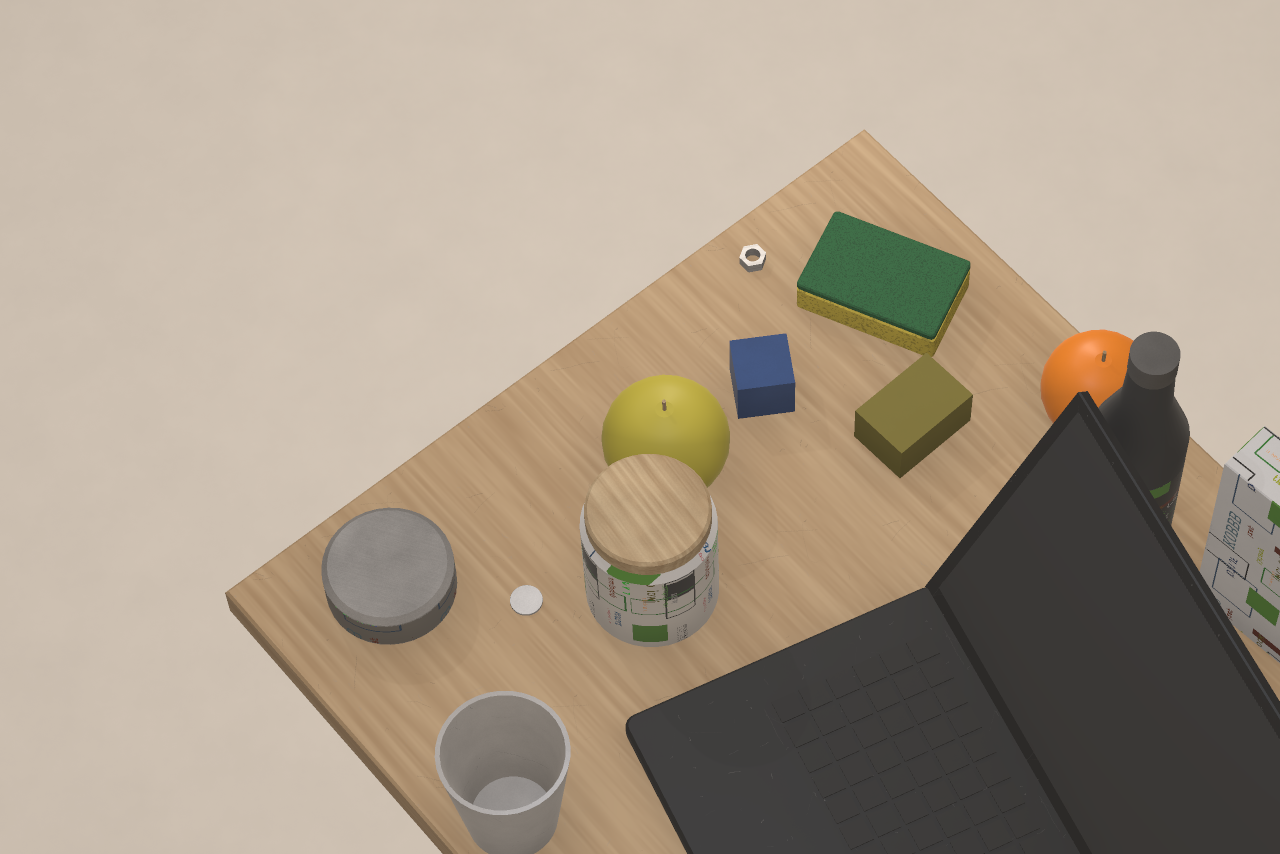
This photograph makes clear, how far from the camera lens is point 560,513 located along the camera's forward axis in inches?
92.21

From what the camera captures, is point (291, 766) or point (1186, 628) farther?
point (291, 766)

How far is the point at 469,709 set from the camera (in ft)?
7.129

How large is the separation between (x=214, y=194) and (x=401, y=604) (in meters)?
1.386

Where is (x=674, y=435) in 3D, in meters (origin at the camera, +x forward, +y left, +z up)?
(2.284, -0.022, -0.005)

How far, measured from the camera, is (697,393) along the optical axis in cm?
230.3

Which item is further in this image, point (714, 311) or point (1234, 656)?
point (714, 311)

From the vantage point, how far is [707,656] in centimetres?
228.8

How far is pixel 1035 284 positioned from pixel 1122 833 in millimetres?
1397

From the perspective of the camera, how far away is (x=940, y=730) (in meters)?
2.244

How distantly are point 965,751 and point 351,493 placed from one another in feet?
4.195

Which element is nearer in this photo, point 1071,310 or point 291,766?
point 291,766

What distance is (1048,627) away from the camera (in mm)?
2203

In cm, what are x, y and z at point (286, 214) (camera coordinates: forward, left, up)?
(357.3, 35.2, 21.2)

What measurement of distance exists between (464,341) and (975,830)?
1378 mm

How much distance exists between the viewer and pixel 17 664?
10.946 feet

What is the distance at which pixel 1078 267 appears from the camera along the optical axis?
3515 millimetres
